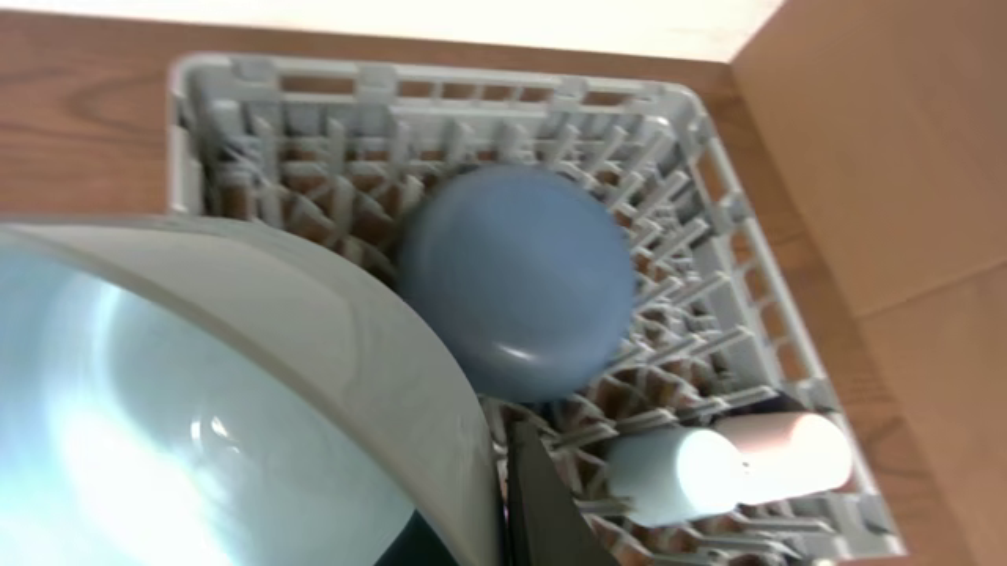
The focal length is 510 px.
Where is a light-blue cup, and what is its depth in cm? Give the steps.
Pixel: (515, 264)
Endpoints: (449, 184), (599, 372)
Size in the image = sqrt((599 - 449)^2 + (372 - 184)^2) = 241 px
True size: about 18.6 cm
Depth = focal length * true size / size in the image = 510 * 18.6 / 241 = 39.4 cm
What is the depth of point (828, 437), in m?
0.404
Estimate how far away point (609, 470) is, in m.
0.419
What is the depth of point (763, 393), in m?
0.452
